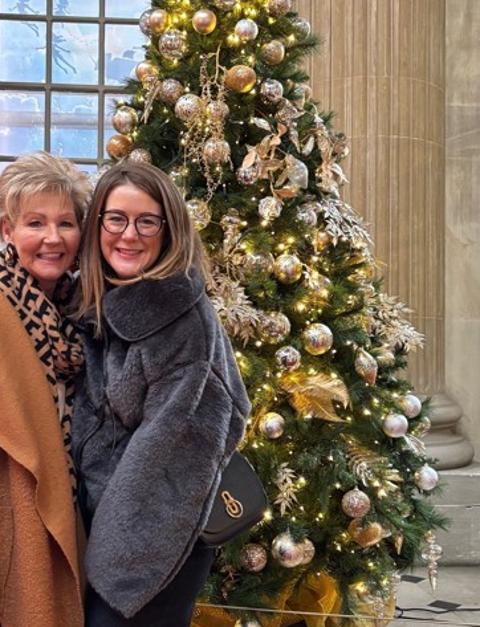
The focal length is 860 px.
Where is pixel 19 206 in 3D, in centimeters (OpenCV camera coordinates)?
(-52, -25, 201)

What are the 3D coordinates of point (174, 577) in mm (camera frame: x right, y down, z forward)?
(-153, 615, 1999)

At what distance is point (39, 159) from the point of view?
206cm

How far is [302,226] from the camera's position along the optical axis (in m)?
3.33

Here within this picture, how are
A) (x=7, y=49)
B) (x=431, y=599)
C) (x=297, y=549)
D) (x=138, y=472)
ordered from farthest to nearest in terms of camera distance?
(x=7, y=49)
(x=431, y=599)
(x=297, y=549)
(x=138, y=472)

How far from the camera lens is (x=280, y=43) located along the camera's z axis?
11.1ft

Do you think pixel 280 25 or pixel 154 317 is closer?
pixel 154 317

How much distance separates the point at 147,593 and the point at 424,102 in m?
5.17

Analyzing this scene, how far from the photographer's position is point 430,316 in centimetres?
634

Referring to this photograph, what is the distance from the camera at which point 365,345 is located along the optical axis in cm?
333

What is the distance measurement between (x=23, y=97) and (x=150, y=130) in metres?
6.22

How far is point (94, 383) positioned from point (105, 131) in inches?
298

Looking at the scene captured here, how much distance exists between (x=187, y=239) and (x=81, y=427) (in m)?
0.51

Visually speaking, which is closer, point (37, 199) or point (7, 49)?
point (37, 199)

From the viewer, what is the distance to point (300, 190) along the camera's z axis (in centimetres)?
332

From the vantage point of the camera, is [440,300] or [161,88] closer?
[161,88]

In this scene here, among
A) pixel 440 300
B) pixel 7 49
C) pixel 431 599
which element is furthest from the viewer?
pixel 7 49

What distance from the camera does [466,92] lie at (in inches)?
273

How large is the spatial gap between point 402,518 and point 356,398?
484 mm

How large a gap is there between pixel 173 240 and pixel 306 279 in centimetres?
130

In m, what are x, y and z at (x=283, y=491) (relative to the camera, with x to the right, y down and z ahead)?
(0.15, 0.63, 3.07)

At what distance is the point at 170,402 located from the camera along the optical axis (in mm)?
1928

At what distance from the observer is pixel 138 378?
6.40 feet
